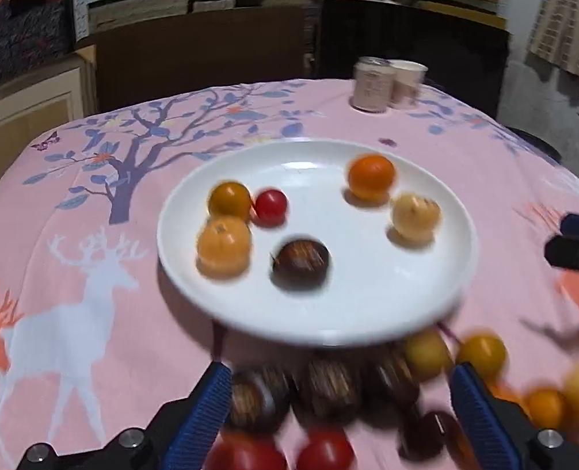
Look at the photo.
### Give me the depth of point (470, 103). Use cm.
about 154.5 cm

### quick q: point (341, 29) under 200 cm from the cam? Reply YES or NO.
YES

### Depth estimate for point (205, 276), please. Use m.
about 0.257 m

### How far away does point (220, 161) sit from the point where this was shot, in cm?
about 34.8 cm

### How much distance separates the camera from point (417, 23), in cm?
about 125.2 cm

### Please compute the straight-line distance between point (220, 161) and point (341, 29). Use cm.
about 117.2 cm

